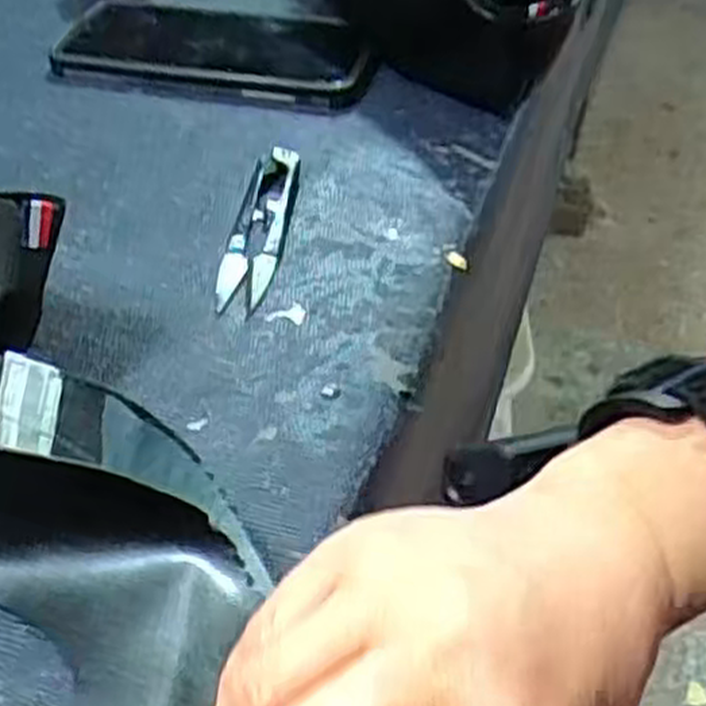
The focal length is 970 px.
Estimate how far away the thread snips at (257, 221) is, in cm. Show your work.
Edge pixels: (277, 147), (221, 314)
True span ~ 7.2 cm
Apparent span = sqrt((277 - 221)**2 + (314 - 147)**2) = 176 px
Distance from the camera = focal length * true span / apparent span = 970 * 7.2 / 176 = 39.7 cm
